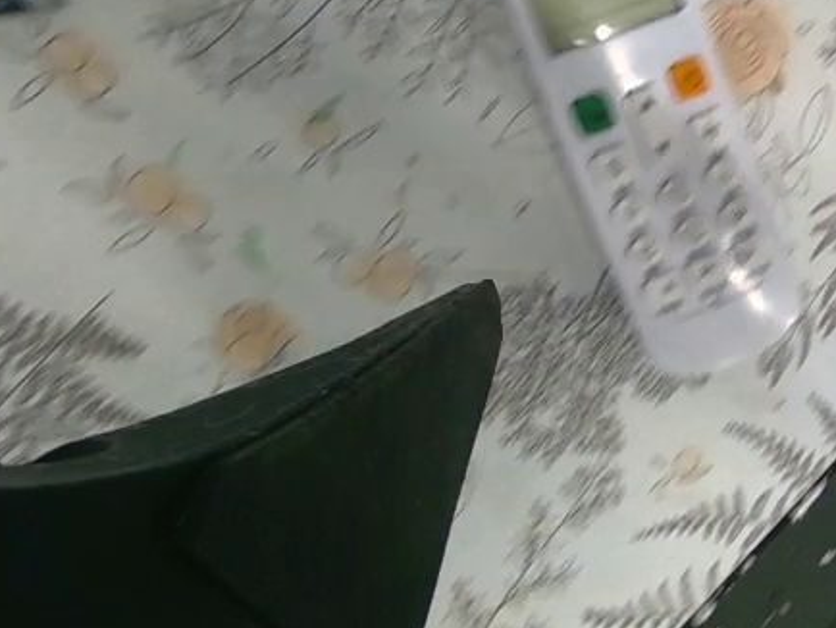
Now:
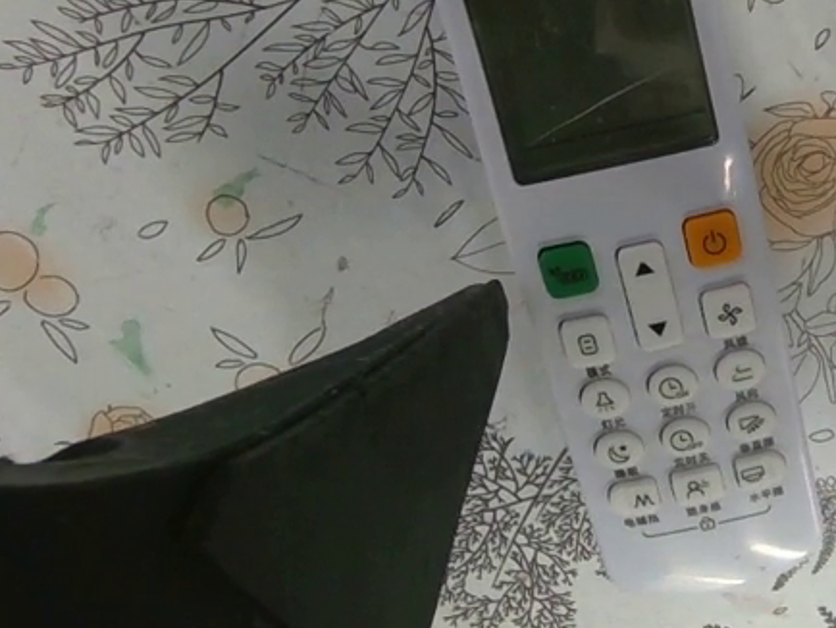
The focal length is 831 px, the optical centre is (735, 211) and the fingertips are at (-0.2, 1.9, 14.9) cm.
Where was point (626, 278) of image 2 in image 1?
[635, 115]
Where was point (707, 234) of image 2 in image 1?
[687, 73]
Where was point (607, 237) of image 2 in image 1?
[617, 87]
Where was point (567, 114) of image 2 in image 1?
[578, 3]
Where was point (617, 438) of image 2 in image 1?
[643, 241]
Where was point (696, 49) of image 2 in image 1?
out of view
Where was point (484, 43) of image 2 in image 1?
out of view
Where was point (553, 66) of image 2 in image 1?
out of view
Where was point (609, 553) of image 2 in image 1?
[649, 343]
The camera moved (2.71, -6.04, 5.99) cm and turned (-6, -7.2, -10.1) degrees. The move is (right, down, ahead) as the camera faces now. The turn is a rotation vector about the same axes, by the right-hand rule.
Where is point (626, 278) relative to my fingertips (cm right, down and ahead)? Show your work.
Same point in image 1: (635, 115)
Lens distortion: small
Without the rotation = (635, 115) rotated by (6, 7.2, 10.1) degrees = (765, 19)
Parallax in y = 19 - 278 = -259 px
Pixels from centre = 19 - 211 = -192 px
Depth = (focal length × move down - pixels from centre × move ahead) / parallax = (831 × (-6.04) - (-192) × 5.99) / (-259) = (-5019.24 - (-1150.08)) / (-259) = -3869.16 / (-259) = 14.9 cm
Right of the camera = (x - centre x) × depth / focal length = (626 - 735) × 14.9 / 831 = -2.0 cm
Down from the camera = (y - centre y) × depth / focal length = (278 - 211) × 14.9 / 831 = 1.2 cm
From the fingertips = (right, down, depth) - fingertips = (-2.0, 1.2, 14.9) - (-0.2, 1.9, 14.9) = (-1.8, -0.7, 0.0) cm
Between the fingers? yes
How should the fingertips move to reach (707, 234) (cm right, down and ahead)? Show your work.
Same point in image 1: (687, 73)
Lens distortion: small
Without the rotation = (687, 73) rotated by (6, 7.2, 10.1) degrees = (825, -16)
Parallax in y = -16 - 234 = -250 px
Pixels from centre = -16 - 211 = -227 px
Depth = (focal length × move down - pixels from centre × move ahead) / parallax = (831 × (-6.04) - (-227) × 5.99) / (-250) = (-5019.24 - (-1359.73)) / (-250) = -3659.51 / (-250) = 14.6 cm
Right of the camera = (x - centre x) × depth / focal length = (707 - 735) × 14.6 / 831 = -0.5 cm
Down from the camera = (y - centre y) × depth / focal length = (234 - 211) × 14.6 / 831 = 0.4 cm
From the fingertips = (right, down, depth) - fingertips = (-0.5, 0.4, 14.6) - (-0.2, 1.9, 14.9) = (-0.3, -1.5, -0.3) cm
Between the fingers? maybe
